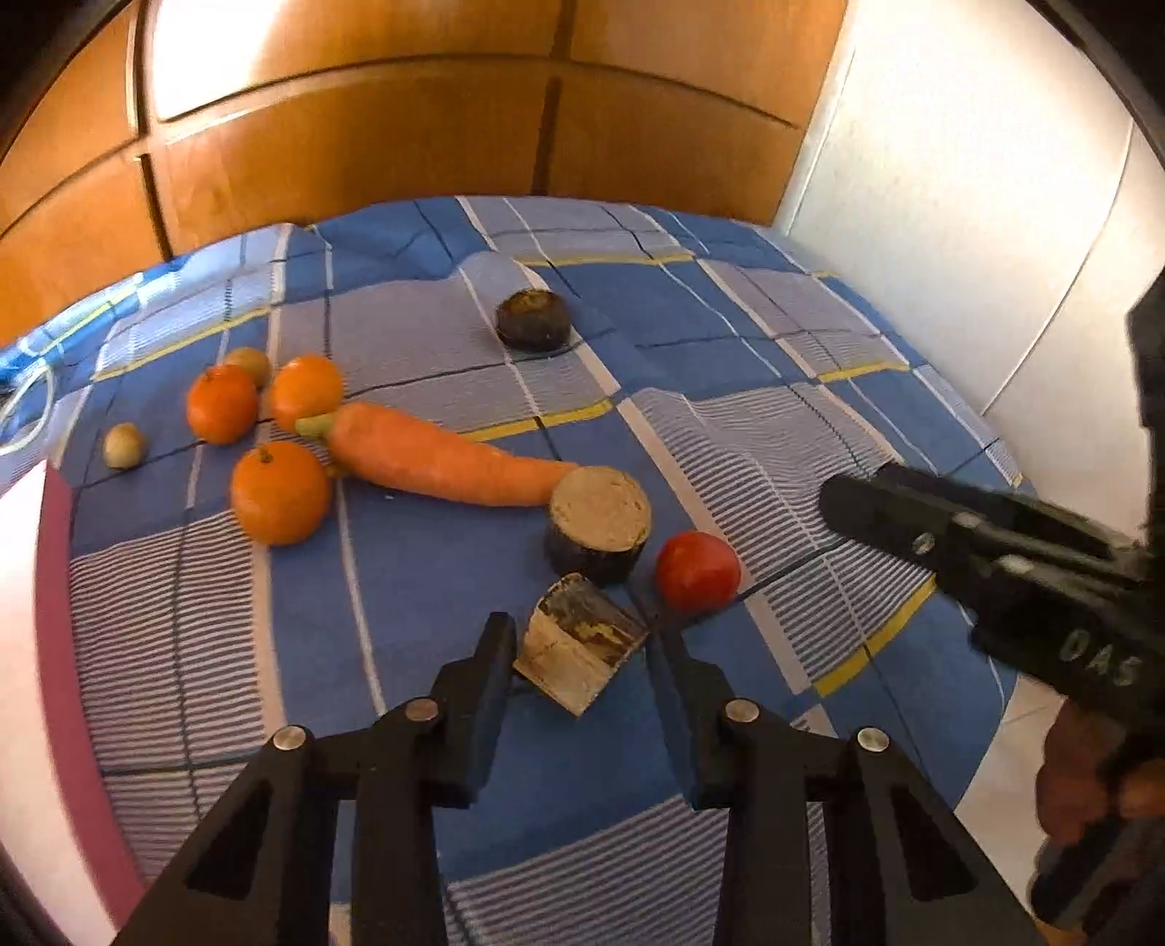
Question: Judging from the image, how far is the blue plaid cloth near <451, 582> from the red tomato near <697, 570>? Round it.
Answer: 8 cm or so.

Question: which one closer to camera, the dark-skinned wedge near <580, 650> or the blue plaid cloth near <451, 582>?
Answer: Should be the dark-skinned wedge.

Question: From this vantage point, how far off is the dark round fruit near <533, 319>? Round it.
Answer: Roughly 22 cm.

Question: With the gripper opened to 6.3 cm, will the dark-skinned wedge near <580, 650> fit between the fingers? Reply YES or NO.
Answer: YES

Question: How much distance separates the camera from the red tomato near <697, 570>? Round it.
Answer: Depth: 14 cm.

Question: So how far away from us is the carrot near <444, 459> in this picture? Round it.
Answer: The carrot near <444, 459> sits about 16 cm away.

